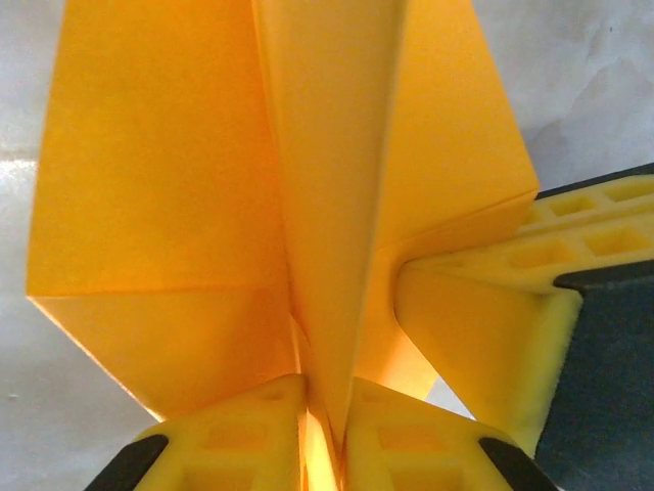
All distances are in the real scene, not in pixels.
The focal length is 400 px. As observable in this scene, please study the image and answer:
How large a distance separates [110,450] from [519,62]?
5.66 inches

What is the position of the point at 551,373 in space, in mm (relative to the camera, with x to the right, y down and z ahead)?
(36, 19, 62)

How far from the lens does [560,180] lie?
0.432ft

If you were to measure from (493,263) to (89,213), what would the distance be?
75mm

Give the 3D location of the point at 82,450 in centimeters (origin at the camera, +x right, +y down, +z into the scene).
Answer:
(-5.3, 4.5, 8.9)

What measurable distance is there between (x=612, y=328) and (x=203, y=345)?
7.3 cm

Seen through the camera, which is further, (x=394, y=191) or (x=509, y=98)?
(x=509, y=98)

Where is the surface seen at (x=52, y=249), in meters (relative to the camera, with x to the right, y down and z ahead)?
(-0.048, 0.000, 0.071)

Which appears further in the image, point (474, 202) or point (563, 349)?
point (474, 202)

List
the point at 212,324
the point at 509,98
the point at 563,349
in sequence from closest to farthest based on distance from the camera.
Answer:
the point at 563,349, the point at 212,324, the point at 509,98

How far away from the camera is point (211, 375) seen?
0.293ft

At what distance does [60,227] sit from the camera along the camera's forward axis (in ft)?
0.23

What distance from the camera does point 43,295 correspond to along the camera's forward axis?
71 mm

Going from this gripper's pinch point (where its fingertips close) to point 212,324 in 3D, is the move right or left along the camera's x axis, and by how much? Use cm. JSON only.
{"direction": "left", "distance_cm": 2.3}

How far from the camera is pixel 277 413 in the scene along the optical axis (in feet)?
0.23

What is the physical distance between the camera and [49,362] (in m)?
0.08

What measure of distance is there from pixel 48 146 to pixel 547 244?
0.299ft

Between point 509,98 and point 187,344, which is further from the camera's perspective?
point 509,98

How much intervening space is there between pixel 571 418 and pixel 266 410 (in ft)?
0.17

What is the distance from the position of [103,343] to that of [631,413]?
0.304 ft

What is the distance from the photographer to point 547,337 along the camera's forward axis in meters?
0.06

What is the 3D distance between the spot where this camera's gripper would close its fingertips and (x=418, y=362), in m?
0.03

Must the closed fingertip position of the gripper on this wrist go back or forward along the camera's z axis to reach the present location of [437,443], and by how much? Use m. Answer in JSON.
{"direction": "back", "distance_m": 0.029}

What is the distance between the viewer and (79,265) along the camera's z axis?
72 mm

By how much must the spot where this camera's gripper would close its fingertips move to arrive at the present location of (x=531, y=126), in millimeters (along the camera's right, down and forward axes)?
(62, -71, 25)

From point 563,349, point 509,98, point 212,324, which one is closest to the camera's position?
point 563,349

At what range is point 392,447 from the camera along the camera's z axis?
0.07 m
